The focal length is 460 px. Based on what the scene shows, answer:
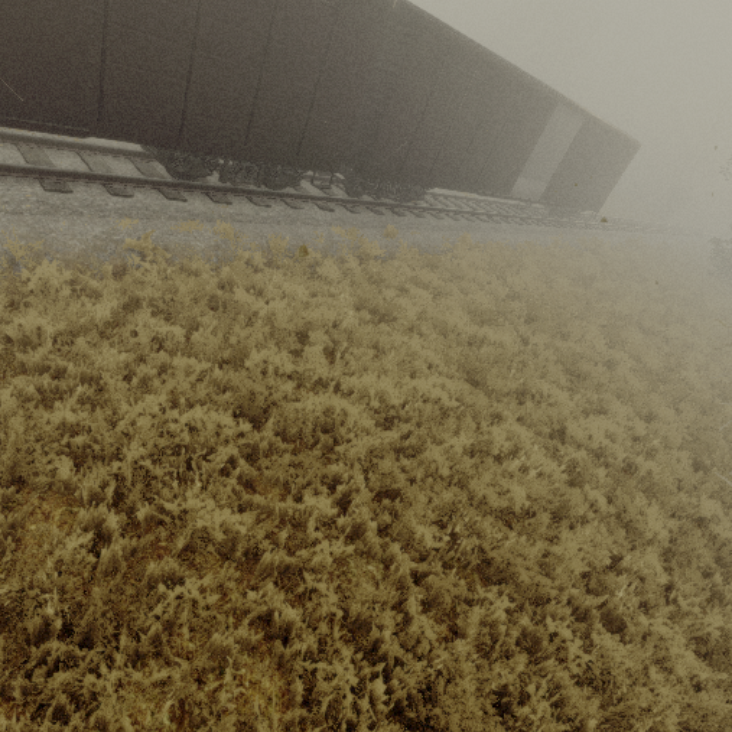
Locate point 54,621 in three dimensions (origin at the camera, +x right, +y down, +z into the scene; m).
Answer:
(-2.41, 1.96, 3.69)

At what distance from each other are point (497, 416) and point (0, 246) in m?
8.08

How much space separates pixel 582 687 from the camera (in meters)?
4.82

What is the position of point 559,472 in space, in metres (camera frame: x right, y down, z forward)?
(2.96, 1.61, 7.19)

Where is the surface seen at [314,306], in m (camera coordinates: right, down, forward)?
(-0.96, -1.12, 8.49)

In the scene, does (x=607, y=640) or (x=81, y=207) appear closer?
(x=607, y=640)

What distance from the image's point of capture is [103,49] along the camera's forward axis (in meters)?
6.50

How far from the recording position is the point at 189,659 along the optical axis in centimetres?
396

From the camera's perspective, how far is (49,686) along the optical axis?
321 centimetres

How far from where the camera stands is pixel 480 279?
522 inches

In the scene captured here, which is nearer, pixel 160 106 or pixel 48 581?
pixel 48 581

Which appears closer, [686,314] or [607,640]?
[607,640]

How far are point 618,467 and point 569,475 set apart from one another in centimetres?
147

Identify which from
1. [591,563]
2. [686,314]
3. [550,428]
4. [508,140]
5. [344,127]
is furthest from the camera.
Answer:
[686,314]

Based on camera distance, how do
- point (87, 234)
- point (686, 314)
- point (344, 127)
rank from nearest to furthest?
point (87, 234) → point (344, 127) → point (686, 314)

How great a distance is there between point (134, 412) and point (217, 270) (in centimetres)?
429

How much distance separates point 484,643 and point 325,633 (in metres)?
1.91

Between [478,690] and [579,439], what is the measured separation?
16.4ft

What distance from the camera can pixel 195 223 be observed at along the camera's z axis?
8855 mm

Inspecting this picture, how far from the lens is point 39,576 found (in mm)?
3523

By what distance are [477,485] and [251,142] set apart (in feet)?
25.2

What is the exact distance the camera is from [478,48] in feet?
37.0

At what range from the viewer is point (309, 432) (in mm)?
6153
